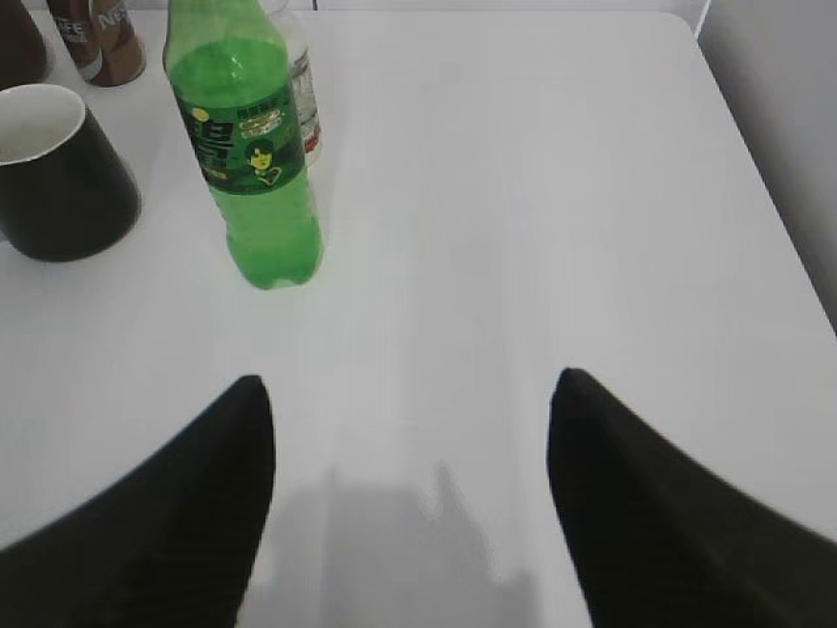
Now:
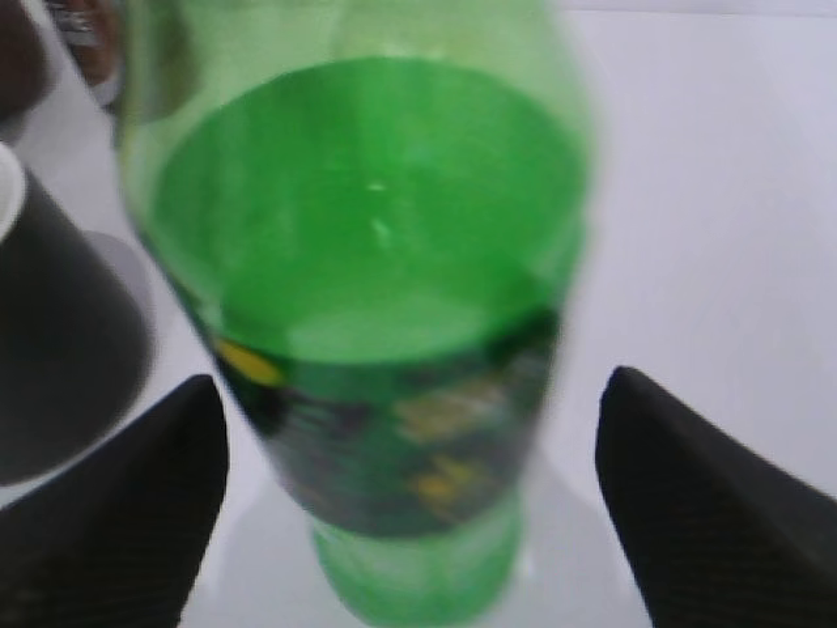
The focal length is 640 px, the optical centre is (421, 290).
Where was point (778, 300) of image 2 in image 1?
[416, 163]
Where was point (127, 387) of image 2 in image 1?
[127, 221]
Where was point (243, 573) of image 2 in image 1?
[190, 275]
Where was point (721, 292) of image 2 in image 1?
[392, 162]
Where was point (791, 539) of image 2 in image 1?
on the gripper
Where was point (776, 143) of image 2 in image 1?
[430, 96]
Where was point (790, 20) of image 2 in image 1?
[453, 32]
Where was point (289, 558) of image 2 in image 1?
[208, 269]
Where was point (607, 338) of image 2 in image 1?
[341, 185]
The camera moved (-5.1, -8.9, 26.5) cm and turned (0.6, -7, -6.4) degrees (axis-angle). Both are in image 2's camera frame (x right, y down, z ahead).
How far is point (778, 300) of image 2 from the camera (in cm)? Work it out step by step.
In image 1: (416, 163)
Lens distortion: small
With the camera's turn undone = (416, 163) rotated by (-0.6, 7, 6.4) degrees = (508, 174)
Parallax in x = 508 − 778 = -270 px
Pixels from centre = 508 − 421 = 87 px
Depth = (focal length × move right − pixels from centre × move ahead) / parallax = (640 × (-5.1) − 87 × 26.5) / (-270) = (-3264 − 2305.5) / (-270) = -5569.5 / (-270) = 20.6 cm
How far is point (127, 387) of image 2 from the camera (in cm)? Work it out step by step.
In image 1: (127, 221)
Lens distortion: small
With the camera's turn undone = (127, 221) rotated by (-0.6, 7, 6.4) degrees = (226, 204)
Parallax in y = 204 − 387 = -183 px
Pixels from centre = 204 − 290 = -86 px
Depth = (focal length × move down − pixels from centre × move ahead) / parallax = (640 × (-8.9) − (-86) × 26.5) / (-183) = (-5696 − (-2279)) / (-183) = -3417 / (-183) = 18.7 cm
